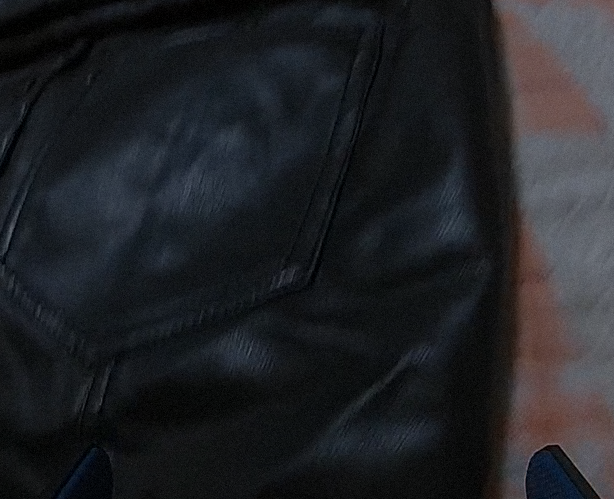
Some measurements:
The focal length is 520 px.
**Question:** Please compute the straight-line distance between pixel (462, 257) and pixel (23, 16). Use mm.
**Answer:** 303 millimetres

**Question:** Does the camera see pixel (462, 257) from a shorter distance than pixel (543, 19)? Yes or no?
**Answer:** yes

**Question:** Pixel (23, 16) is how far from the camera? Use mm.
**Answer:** 266 millimetres

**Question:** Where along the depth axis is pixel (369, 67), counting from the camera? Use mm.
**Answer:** 176 millimetres

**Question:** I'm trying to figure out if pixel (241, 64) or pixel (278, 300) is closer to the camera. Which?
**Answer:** pixel (278, 300)

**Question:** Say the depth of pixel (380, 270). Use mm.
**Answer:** 127 millimetres

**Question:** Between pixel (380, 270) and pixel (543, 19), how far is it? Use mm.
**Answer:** 143 millimetres

